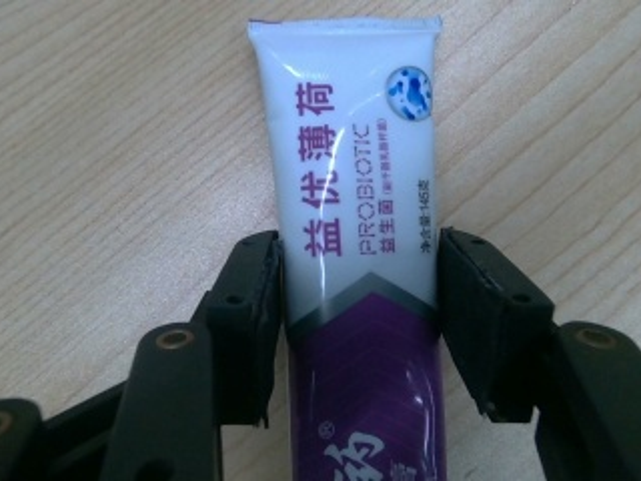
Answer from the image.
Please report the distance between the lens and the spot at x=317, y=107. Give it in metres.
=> 0.096 metres.
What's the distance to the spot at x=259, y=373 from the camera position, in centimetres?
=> Close to 7.2 centimetres.
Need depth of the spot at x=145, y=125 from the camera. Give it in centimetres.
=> It's 11.3 centimetres away.
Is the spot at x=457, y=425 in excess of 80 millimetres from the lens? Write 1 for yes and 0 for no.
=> 1
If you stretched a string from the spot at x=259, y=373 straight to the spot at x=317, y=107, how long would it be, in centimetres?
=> Best guess: 5.7 centimetres.
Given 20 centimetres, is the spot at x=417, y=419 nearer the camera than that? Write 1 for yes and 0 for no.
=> 1
